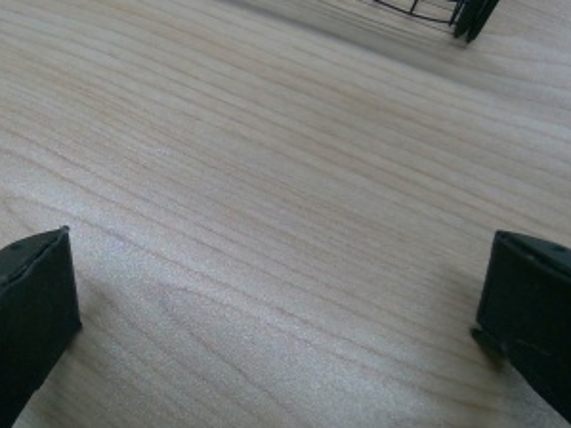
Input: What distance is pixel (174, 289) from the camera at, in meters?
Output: 0.115 meters
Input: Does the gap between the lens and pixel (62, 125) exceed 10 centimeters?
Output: yes
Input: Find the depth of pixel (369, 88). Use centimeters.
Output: 15.8 centimeters
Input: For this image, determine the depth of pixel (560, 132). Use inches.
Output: 6.1 inches
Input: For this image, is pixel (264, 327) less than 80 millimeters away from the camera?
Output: no
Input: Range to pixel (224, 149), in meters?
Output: 0.139 meters
